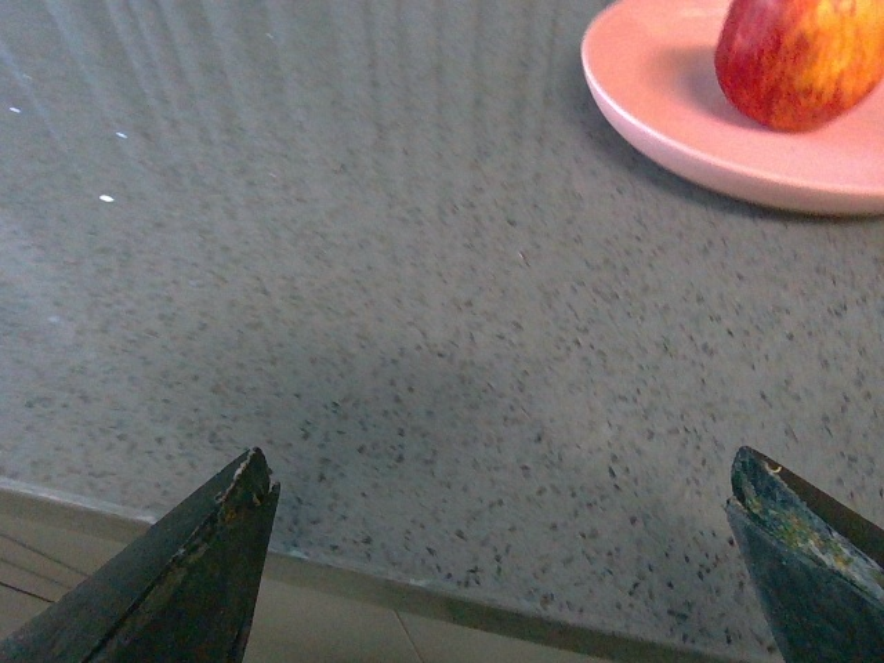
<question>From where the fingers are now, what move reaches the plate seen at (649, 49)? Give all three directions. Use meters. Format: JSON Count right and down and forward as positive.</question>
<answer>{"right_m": 0.107, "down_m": -0.057, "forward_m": 0.266}</answer>
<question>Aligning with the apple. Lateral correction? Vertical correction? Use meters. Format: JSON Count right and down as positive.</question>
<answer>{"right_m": 0.132, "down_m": -0.056}</answer>
